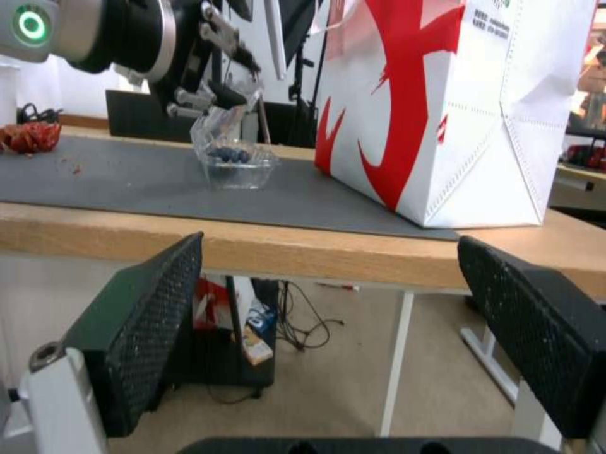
(1) Find a can and give the pixel. If something is missing from the image, reply "none".
Solution: none
(2) Work out which of point x=100, y=359 and point x=454, y=353 is closer to the camera.
Solution: point x=100, y=359
(3) Locate the red-and-white bag with one point. If something is missing from the image, reply "none".
Solution: x=430, y=114
